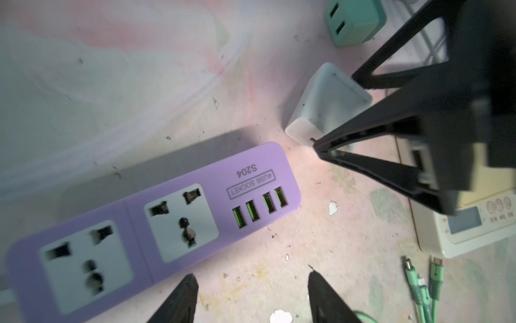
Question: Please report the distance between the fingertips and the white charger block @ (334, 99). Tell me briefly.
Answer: My estimate: 5.0 inches.

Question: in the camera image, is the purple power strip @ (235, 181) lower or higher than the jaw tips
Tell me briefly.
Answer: In the camera image, the purple power strip @ (235, 181) appears higher than the jaw tips.

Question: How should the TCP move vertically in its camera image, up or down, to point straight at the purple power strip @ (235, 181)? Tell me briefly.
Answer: Needs to go up.

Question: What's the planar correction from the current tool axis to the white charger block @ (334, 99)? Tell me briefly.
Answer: Shift 2.4 inches to the right and 2.9 inches up.

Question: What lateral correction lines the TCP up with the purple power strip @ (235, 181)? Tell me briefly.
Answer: Just about 0.4 inches to the left.

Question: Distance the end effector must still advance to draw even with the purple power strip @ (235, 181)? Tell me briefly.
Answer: It's 1.5 inches.

